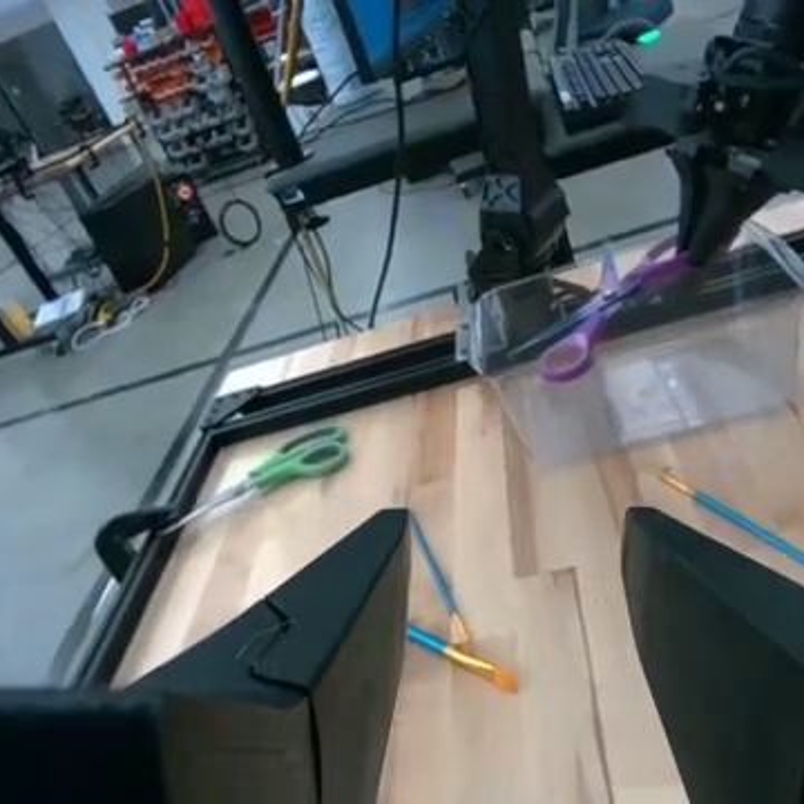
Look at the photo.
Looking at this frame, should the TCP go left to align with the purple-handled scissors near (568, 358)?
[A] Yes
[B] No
B
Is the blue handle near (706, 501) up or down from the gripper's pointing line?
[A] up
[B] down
B
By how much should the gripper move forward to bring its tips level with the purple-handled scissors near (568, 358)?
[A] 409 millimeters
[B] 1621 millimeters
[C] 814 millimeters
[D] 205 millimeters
A
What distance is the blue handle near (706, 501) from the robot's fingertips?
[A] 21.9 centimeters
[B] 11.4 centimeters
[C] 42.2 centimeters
C
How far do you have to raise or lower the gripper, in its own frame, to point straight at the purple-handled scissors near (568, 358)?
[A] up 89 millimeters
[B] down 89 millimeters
B
